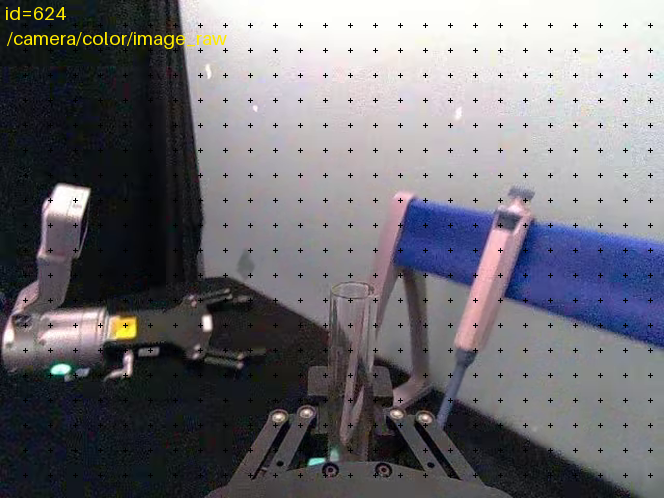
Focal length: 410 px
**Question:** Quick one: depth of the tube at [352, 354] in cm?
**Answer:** 13.9

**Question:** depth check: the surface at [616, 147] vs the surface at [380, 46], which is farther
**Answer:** surface at [380, 46]

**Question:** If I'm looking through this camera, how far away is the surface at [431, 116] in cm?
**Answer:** 51.0

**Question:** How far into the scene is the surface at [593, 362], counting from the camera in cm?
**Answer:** 41.3

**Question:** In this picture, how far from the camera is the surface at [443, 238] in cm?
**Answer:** 39.1

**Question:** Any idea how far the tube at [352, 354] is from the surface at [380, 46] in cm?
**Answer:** 51.8

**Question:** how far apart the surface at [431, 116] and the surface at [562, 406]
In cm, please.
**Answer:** 36.7

